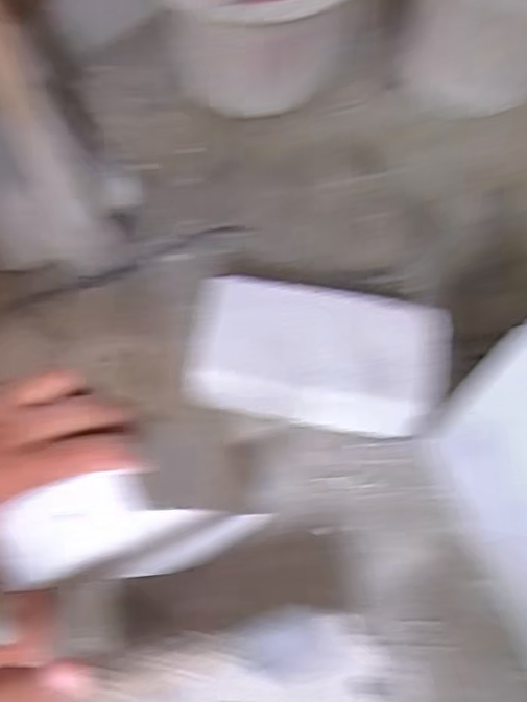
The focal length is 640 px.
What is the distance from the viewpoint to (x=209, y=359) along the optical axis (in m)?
0.543

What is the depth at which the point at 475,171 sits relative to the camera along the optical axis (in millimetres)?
736

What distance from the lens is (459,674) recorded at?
509 mm

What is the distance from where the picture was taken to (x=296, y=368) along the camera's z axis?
1.801 feet

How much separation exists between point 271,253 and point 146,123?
217mm

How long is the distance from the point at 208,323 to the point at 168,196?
0.224 meters

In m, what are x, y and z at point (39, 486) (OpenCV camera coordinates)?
(-0.128, 0.078, 0.345)

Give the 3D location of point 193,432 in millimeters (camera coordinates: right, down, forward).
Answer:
(-66, 79, 585)

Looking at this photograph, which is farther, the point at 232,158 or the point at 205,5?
the point at 232,158

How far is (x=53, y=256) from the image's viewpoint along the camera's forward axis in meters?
0.657

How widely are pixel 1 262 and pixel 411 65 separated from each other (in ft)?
1.590

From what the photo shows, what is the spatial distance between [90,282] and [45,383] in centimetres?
30.9

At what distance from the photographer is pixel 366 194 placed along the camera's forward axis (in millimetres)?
734

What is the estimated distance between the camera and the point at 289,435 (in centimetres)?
59.6

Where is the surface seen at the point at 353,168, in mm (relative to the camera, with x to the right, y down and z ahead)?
(93, -187, 757)

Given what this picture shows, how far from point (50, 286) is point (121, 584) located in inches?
12.66

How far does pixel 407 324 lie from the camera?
57.5 centimetres

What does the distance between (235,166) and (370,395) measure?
338 millimetres

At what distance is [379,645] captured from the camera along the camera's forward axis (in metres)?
0.414
